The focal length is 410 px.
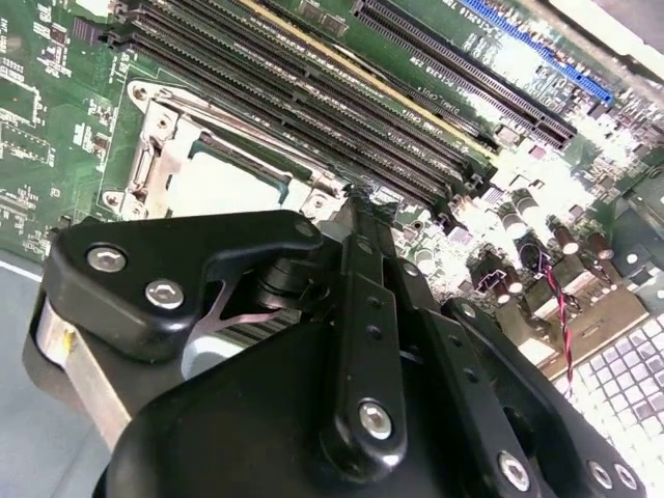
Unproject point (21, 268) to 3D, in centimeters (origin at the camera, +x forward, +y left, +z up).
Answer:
(21.2, 16.1, -1.1)

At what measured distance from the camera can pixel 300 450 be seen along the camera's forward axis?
6.1cm

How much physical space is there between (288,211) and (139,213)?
0.334ft

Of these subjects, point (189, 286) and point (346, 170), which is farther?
point (346, 170)

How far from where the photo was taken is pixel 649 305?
159 mm

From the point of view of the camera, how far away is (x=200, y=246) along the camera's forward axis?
87mm

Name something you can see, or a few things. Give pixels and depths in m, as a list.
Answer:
- cover (155, 165): 0.170 m

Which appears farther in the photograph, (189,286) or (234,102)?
(234,102)

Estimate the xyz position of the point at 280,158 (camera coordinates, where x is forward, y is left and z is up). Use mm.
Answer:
(169, 20, 36)

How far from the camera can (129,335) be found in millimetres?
68

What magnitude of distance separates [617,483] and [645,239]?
0.12 m

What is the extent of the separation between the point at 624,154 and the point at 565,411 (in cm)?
11.8

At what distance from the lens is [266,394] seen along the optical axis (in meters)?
0.07

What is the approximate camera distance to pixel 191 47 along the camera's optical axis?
144mm

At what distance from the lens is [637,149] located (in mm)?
156

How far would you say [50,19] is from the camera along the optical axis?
0.477 ft

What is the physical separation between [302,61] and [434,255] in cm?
10.3

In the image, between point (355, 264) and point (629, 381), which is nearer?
point (355, 264)
